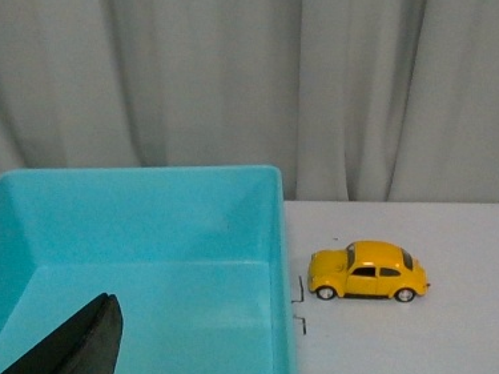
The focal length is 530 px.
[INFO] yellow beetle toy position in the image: x=369, y=273
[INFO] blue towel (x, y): not in this picture
